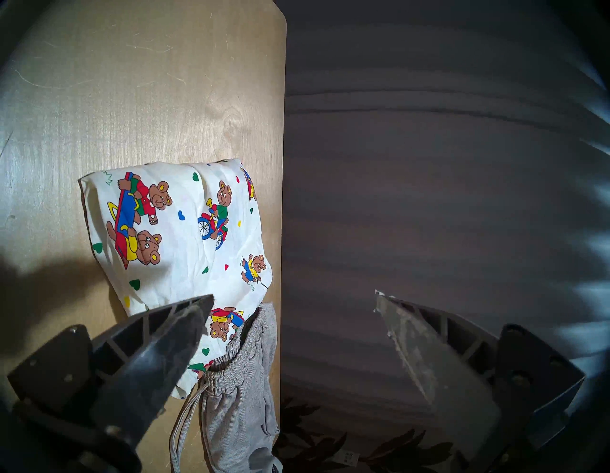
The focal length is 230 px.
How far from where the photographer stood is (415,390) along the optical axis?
1.06 metres

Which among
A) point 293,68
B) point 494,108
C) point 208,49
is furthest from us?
point 293,68

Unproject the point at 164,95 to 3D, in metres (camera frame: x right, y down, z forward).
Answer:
(-0.141, -0.145, 0.216)

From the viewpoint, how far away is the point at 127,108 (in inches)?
7.12

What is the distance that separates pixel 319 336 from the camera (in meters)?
1.16

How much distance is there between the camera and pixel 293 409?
3.906 ft

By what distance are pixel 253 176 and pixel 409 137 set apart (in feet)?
2.33

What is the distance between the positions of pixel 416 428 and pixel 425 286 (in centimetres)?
92.8

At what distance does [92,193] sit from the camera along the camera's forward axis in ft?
0.50

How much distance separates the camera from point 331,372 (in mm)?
1198

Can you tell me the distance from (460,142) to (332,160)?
1.598ft

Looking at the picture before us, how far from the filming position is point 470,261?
0.86m

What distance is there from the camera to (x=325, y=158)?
3.131 ft

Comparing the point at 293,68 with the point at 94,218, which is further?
the point at 293,68

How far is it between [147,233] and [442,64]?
105.3 cm

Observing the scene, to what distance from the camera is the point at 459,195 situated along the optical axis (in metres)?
0.82

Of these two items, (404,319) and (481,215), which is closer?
(404,319)

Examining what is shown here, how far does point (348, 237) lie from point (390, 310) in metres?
0.91

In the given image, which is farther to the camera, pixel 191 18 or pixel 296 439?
pixel 296 439

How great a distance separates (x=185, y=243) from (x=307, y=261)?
89.1 cm

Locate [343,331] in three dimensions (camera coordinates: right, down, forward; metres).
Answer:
(0.208, 0.473, 1.107)

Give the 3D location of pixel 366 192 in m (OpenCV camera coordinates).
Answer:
(0.269, -0.173, 0.928)

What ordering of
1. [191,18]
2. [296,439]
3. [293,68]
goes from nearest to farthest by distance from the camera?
1. [191,18]
2. [293,68]
3. [296,439]
